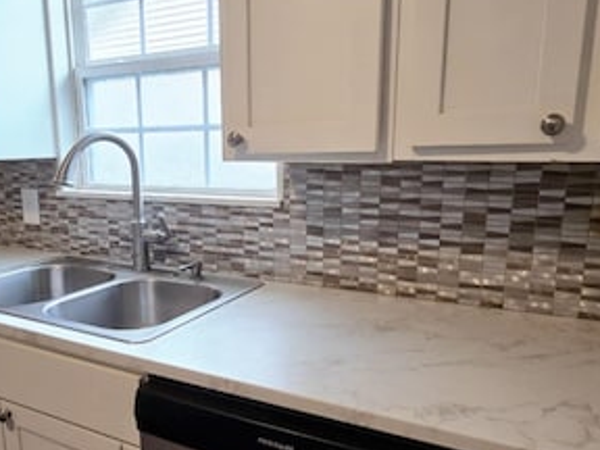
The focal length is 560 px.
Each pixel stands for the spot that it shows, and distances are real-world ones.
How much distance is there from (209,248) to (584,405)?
3.59 feet

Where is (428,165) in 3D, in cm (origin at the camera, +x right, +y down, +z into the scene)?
(30, -14, 141)

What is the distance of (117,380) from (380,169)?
82 centimetres

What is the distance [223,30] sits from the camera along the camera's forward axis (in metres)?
1.26

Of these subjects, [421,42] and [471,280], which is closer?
[421,42]

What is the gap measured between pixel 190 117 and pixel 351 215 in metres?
0.68

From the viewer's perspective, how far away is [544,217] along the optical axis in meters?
1.32

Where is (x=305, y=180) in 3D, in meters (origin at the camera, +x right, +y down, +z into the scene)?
(0.00, -0.12, 1.55)

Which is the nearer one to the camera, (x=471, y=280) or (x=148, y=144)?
(x=471, y=280)

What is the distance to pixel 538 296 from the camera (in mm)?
1349

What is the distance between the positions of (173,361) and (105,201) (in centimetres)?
101

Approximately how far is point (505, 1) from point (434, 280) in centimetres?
67

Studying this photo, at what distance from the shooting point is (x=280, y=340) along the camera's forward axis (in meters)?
1.16

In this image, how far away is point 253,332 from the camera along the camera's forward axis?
1212 millimetres

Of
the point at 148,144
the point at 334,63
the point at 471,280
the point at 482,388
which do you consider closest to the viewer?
the point at 482,388

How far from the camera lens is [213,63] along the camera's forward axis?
5.78 feet

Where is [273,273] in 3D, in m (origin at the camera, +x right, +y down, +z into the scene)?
(-0.09, 0.15, 1.62)

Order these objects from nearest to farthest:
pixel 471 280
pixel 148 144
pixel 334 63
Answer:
pixel 334 63, pixel 471 280, pixel 148 144

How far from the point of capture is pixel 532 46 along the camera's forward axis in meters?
1.00

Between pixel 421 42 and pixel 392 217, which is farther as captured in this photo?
pixel 392 217

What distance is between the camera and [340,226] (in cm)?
152

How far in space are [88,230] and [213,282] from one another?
0.62 m

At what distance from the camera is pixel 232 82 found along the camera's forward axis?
126 centimetres
